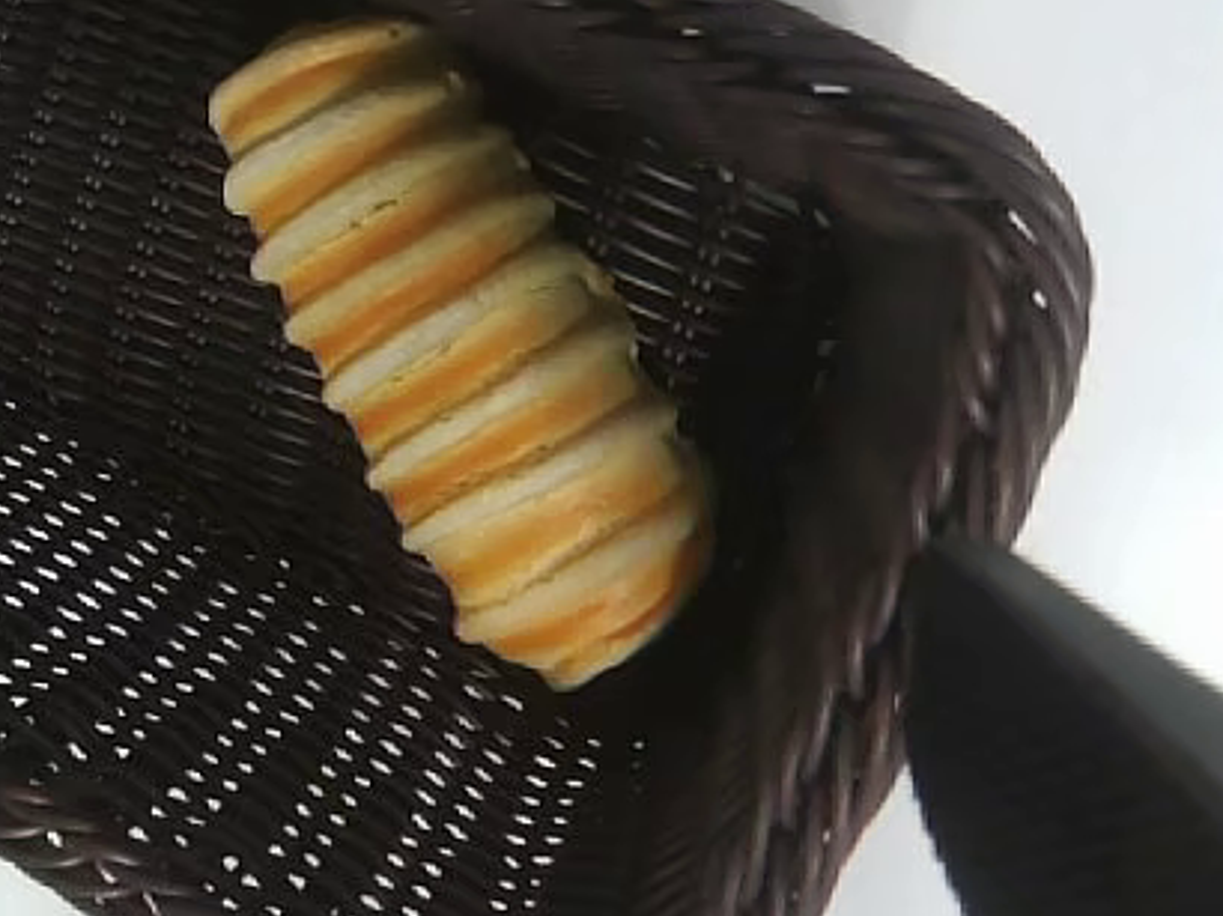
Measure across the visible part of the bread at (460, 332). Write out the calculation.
Physical size: about 14.5 cm
Opposite edges: (292, 33), (639, 649)
Apparent size = sqrt((639 - 292)^2 + (649 - 33)^2) = 707 px
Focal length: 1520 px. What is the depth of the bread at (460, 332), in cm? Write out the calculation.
Depth = focal length * physical size / apparent size = 1520 * 14.5 / 707 = 31.2 cm
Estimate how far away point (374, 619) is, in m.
0.36
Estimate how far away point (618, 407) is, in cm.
30.2
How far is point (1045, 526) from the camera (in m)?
0.33
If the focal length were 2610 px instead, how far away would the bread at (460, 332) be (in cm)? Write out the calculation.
Depth = focal length * physical size / apparent size = 2610 * 14.5 / 707 = 53.5 cm
